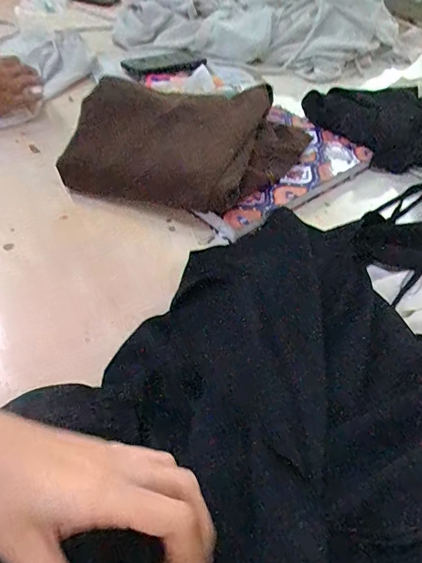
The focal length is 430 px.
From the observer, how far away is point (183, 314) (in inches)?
16.09

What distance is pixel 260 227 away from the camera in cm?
51.1

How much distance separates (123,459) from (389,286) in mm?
337

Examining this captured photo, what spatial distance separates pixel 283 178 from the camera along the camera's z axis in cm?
57.6

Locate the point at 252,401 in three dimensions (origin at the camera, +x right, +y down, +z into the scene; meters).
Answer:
(0.034, 0.100, 0.363)

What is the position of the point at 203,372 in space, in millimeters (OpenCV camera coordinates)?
(-6, 78, 371)

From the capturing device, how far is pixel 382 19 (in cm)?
89.3

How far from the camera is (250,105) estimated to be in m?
0.61

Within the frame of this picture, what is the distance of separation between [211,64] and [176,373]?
0.71 meters

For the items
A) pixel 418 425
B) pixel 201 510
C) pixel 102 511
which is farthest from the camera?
pixel 418 425

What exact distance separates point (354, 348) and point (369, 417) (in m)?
0.06

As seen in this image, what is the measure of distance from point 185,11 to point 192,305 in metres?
0.78

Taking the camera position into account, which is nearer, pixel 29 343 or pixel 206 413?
pixel 206 413

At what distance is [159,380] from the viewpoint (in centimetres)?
36.6

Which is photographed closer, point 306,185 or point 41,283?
point 41,283

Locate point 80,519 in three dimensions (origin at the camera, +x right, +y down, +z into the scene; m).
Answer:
(-0.057, 0.104, 0.189)

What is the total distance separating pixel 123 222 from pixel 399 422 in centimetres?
36.1

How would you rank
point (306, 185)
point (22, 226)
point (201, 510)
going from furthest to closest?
point (306, 185)
point (22, 226)
point (201, 510)

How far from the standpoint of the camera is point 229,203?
51.2 cm

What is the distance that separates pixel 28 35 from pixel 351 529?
859mm

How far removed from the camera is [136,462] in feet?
0.72

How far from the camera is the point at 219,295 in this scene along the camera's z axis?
414mm
